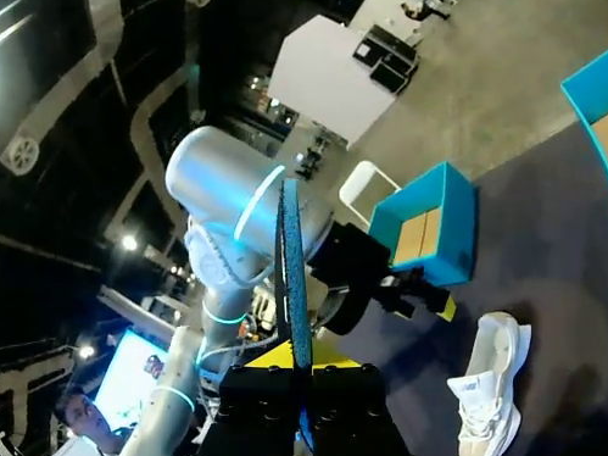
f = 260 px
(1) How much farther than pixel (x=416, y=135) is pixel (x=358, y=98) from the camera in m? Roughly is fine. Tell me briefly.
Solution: 2.2 m.
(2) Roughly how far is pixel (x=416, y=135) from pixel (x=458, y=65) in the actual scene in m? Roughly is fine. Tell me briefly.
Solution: Just about 1.4 m.
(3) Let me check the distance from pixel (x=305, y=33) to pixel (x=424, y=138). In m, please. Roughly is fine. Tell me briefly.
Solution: Looks like 4.0 m.
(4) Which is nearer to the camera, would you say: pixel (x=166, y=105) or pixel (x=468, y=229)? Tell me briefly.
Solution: Pixel (x=468, y=229) sits closer.
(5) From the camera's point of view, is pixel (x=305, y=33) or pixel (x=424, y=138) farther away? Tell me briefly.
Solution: pixel (x=305, y=33)
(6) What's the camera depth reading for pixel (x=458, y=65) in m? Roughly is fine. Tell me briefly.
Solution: Maybe 2.7 m.
